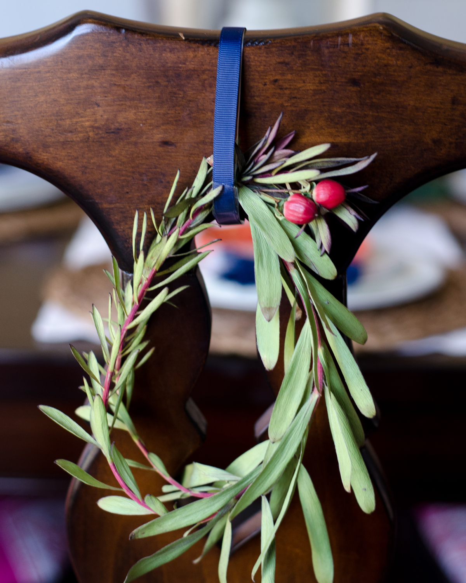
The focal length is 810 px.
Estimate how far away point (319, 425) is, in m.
0.374
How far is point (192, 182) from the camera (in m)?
0.335
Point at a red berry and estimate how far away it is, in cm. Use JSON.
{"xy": [299, 209], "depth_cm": 31.4}
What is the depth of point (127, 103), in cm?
32.8
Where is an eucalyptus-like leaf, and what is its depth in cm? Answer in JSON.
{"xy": [281, 513], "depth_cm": 33.2}
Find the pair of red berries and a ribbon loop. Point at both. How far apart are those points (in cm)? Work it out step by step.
Pair of red berries: at (308, 207), depth: about 31.3 cm
Ribbon loop: at (227, 124), depth: about 31.7 cm
Gap across the image: about 4.5 cm
Depth gap = 31.7 - 31.3 = 0.4 cm
Total distance = sqrt(gap across the image^2 + depth gap^2) = sqrt(4.5^2 + 0.4^2) = 4.5 cm
